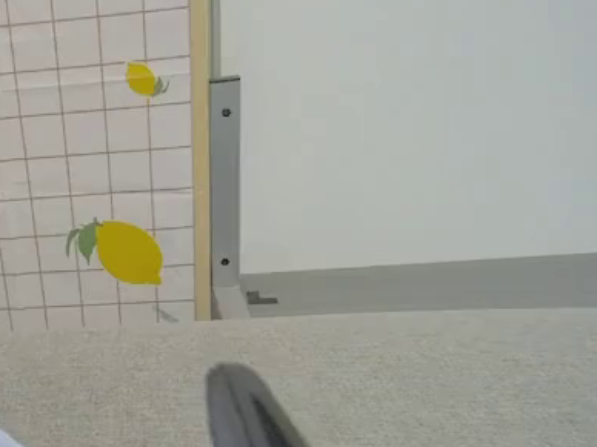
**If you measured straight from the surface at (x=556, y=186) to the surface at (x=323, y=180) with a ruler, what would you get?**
0.32 meters

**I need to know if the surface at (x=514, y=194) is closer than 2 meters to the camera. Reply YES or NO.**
YES

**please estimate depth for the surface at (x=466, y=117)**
1.18 meters

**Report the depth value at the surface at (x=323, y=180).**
1.18 meters

